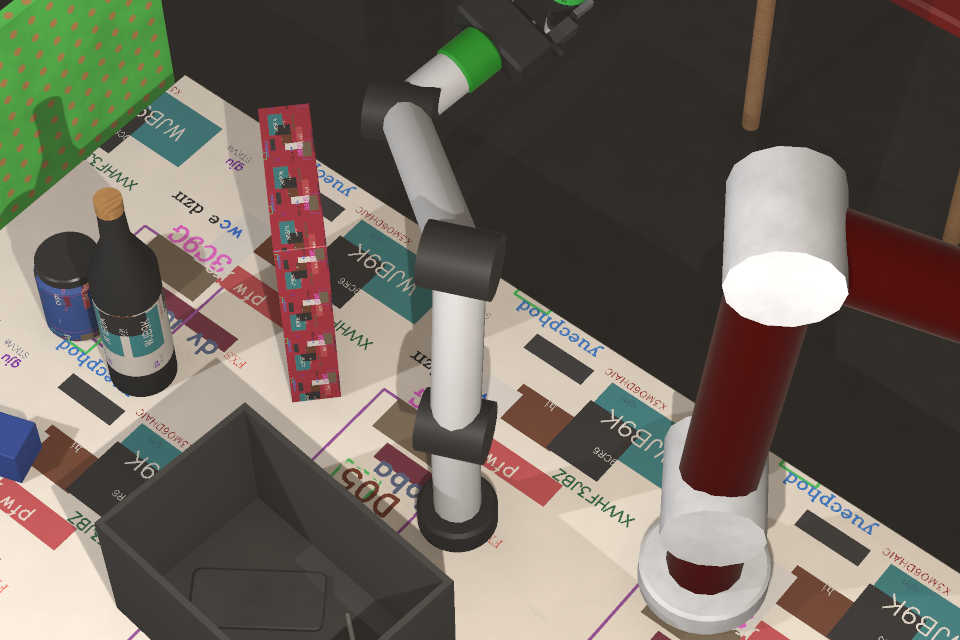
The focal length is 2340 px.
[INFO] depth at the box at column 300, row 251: 2.4 meters
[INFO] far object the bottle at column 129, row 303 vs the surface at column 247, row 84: the surface at column 247, row 84
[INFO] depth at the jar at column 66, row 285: 2.6 meters
